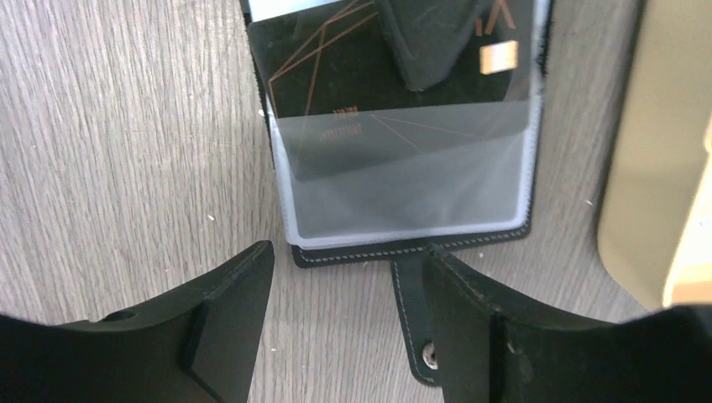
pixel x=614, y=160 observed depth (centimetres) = 14
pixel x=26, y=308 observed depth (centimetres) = 16
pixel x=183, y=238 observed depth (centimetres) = 15
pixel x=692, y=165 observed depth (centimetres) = 11
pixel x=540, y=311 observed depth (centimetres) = 8
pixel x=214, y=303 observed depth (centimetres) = 9
